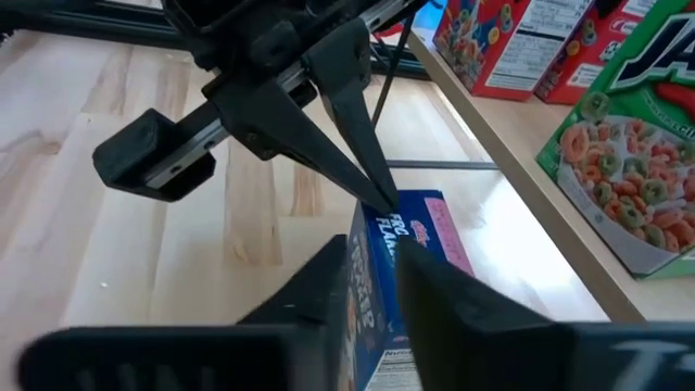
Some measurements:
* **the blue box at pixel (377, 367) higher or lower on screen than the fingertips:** lower
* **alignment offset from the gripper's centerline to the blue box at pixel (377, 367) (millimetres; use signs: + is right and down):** [5, 76]
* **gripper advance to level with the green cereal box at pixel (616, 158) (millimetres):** 39
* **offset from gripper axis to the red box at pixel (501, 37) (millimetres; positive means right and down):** [74, -68]
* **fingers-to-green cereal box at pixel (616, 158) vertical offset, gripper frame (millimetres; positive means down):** -21
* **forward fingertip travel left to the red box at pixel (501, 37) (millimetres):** 114
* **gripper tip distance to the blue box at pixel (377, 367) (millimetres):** 82
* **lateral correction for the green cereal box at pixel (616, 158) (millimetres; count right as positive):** 96
